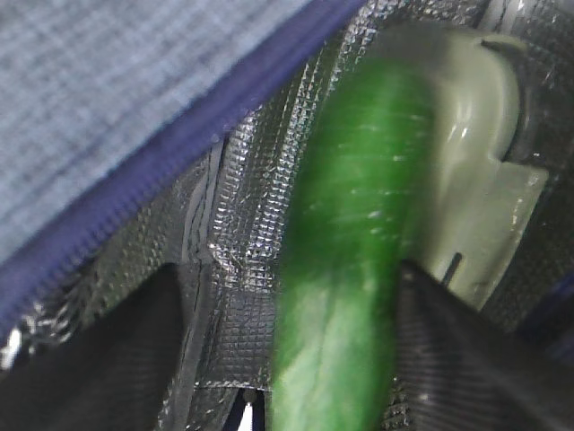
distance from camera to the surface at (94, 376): 7 cm
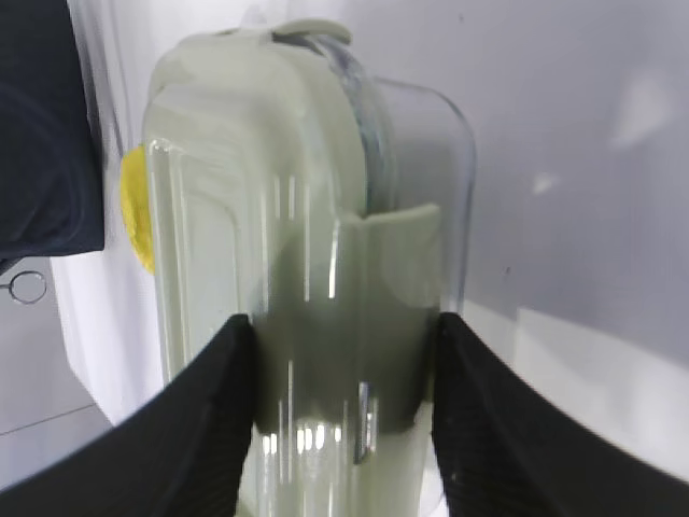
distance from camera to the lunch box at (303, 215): 9 cm
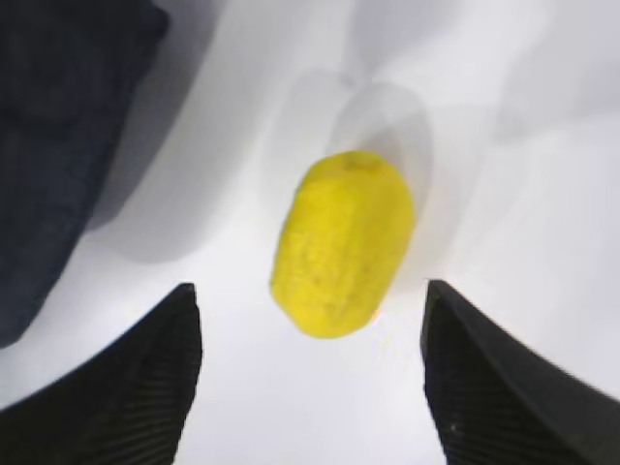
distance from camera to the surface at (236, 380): 31 cm
